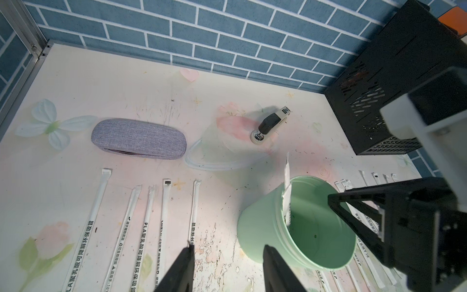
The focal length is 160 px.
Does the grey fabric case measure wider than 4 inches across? Nope.
